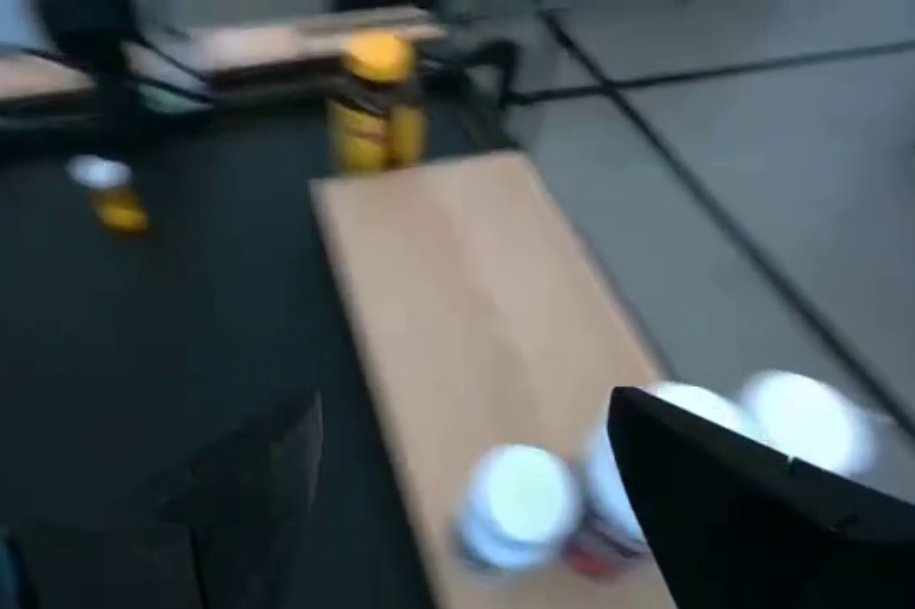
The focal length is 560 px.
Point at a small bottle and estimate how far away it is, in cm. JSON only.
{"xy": [378, 121], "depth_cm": 46.4}
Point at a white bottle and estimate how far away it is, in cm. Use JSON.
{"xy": [520, 509], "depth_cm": 23.9}
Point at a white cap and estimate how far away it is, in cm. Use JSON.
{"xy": [815, 428], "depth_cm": 24.2}
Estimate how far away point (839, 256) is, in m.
1.72
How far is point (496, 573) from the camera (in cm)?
30.7
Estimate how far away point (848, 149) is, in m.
2.05
